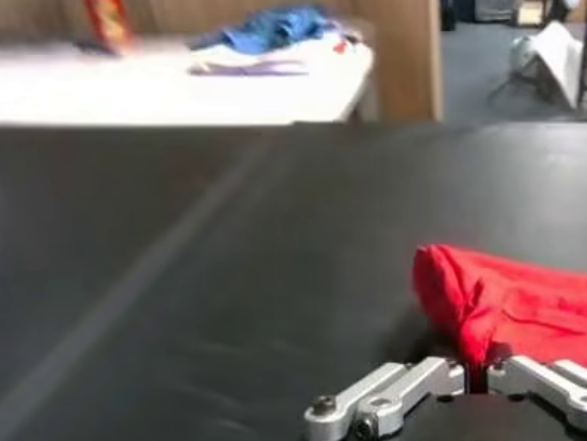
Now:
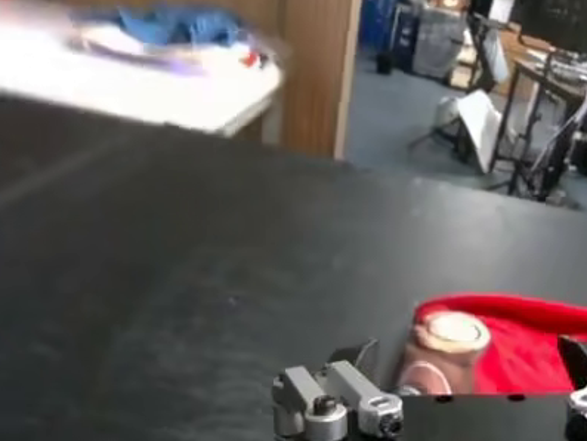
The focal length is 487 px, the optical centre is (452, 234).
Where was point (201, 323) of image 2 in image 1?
[397, 296]
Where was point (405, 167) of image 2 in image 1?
[495, 118]
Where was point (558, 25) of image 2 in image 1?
out of view
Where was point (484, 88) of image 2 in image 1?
[557, 18]
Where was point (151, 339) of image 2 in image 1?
[362, 317]
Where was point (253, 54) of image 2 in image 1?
[343, 39]
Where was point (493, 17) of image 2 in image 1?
out of view
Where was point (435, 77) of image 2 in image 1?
[501, 20]
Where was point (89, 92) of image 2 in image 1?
[222, 109]
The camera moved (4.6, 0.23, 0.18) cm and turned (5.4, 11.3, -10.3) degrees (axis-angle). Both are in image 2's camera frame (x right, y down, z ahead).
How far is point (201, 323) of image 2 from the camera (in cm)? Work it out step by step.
Same point in image 1: (397, 296)
Lens distortion: small
Without the rotation = (397, 296) rotated by (-5.4, -11.3, 10.3) degrees = (280, 327)
Parallax in x = 280 - 201 = 79 px
Pixels from centre = 280 - 452 = -172 px
Depth = (focal length × move right - pixels from centre × move ahead) / parallax = (487 × 4.6 - (-172) × 0.18) / 79 = (2240.2 - (-30.96)) / 79 = 2271.16 / 79 = 28.7 cm
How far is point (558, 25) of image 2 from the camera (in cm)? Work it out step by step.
Same point in image 1: out of view, so can't triangulate
Estimated depth ≈ 204.8 cm
